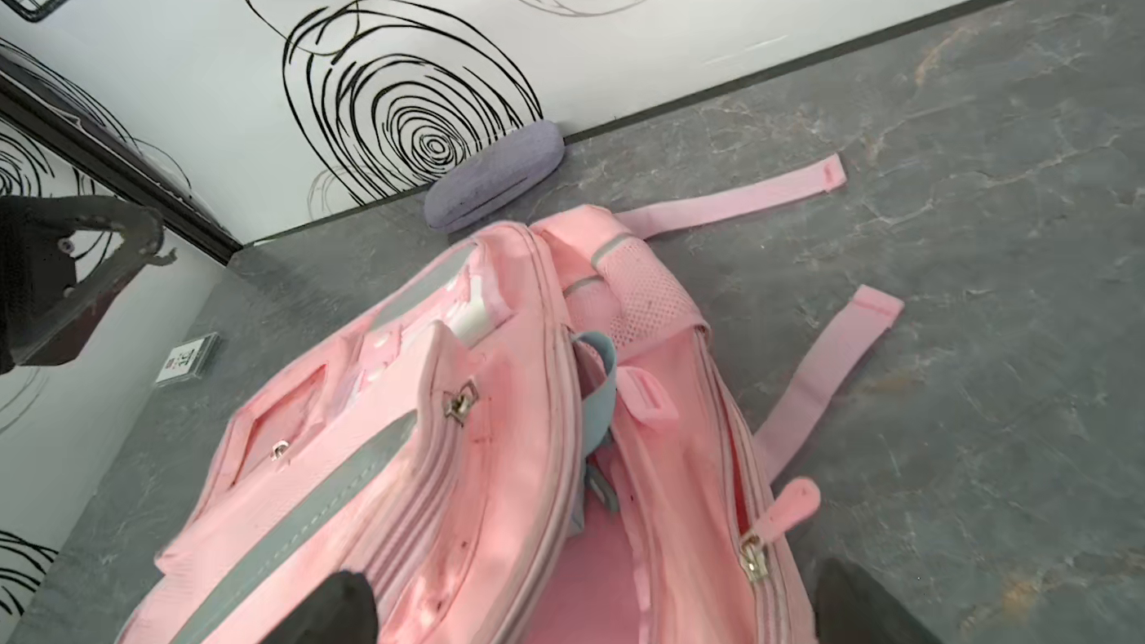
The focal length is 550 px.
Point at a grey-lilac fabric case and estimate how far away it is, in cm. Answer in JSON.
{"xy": [521, 158], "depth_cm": 51.7}
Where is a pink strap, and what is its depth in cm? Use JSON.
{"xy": [868, 315], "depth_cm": 31.8}
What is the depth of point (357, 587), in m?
0.088
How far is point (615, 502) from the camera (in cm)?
24.3
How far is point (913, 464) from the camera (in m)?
0.269
